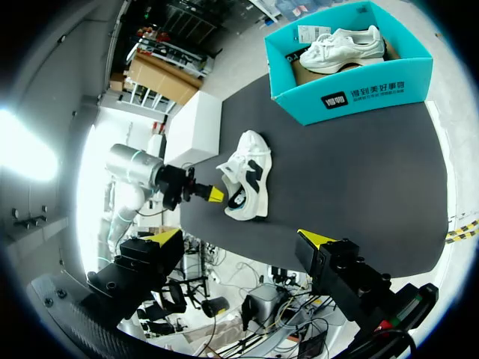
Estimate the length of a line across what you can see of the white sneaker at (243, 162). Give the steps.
True span ≈ 27.5 cm
Opposite edges: (243, 132), (243, 220)
Apparent span = 220 - 132 = 88 px
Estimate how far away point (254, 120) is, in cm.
56.9
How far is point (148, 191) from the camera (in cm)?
42.6
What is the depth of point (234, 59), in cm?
225.0
